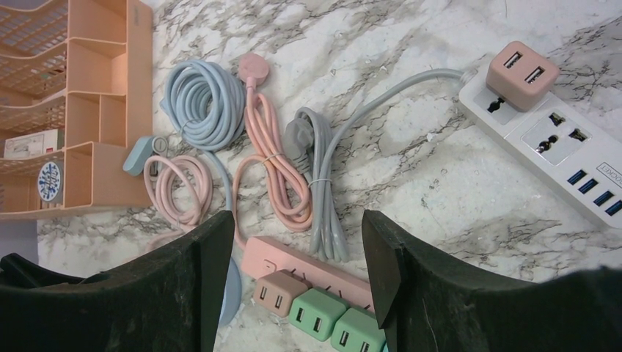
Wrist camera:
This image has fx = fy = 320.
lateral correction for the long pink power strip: Left.
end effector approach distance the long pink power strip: 0.076 metres.
